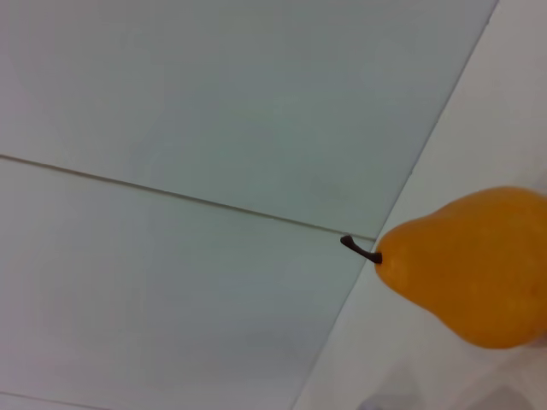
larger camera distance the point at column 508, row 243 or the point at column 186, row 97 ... The point at column 186, row 97
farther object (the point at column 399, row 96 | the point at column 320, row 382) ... The point at column 320, row 382
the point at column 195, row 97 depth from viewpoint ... 42.5cm
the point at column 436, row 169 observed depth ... 44.0cm
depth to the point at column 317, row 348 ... 61.7cm
